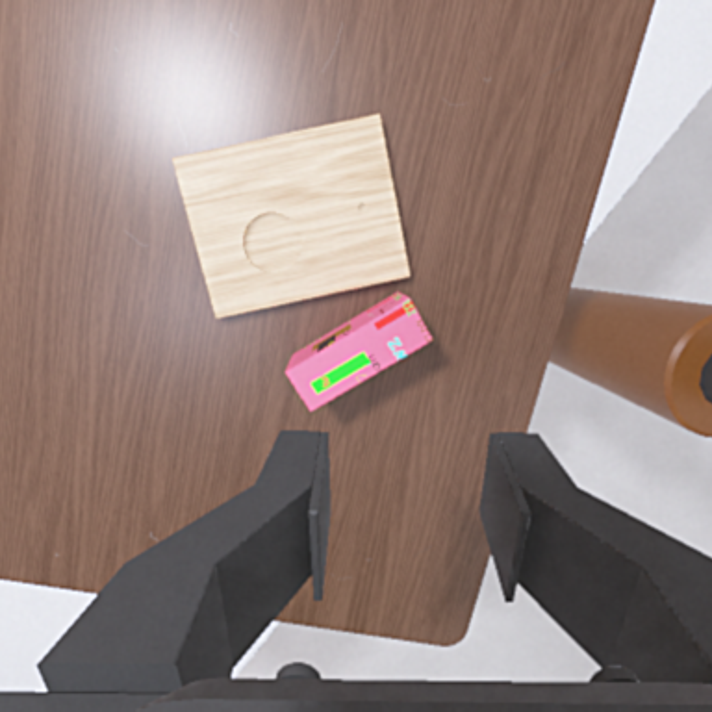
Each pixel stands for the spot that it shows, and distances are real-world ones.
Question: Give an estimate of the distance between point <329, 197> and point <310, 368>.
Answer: about 105 millimetres

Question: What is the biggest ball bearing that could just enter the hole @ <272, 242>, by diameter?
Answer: about 36 millimetres

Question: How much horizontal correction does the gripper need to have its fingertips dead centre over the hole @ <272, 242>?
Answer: about 80 millimetres

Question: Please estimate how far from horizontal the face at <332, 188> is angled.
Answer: about 0 degrees

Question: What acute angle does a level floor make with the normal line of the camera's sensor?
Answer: about 78 degrees

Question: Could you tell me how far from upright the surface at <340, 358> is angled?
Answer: about 90 degrees

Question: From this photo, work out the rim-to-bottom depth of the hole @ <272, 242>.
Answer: about 4 millimetres

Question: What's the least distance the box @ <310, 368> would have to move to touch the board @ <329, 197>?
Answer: about 9 millimetres

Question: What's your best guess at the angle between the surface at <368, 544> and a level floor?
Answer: about 0 degrees

